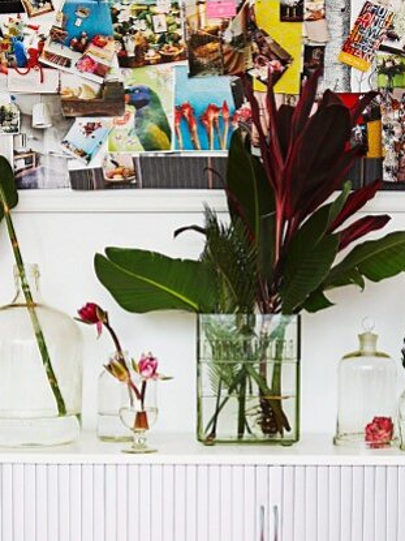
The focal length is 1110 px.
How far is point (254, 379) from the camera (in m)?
2.744
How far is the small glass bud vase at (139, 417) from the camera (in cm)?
270.5
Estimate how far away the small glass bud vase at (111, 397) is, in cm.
286.3
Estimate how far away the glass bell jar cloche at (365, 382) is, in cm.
290.0
